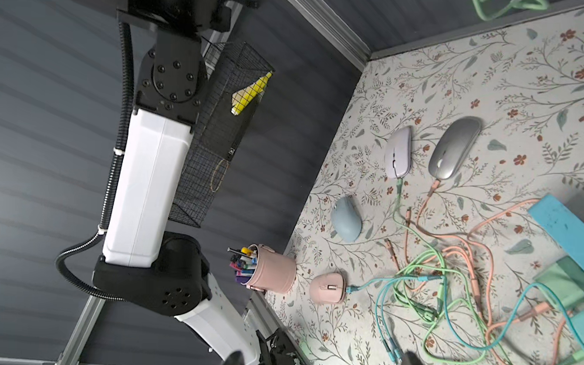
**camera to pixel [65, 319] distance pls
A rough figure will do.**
Approx. 71 centimetres

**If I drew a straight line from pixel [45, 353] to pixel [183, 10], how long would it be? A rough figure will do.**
Approx. 80 centimetres

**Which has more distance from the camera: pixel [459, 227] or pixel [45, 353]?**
Pixel [45, 353]

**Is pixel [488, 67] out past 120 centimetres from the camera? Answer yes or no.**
No

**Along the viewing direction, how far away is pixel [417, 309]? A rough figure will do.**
Approx. 43 centimetres

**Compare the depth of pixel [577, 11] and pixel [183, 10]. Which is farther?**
Pixel [577, 11]

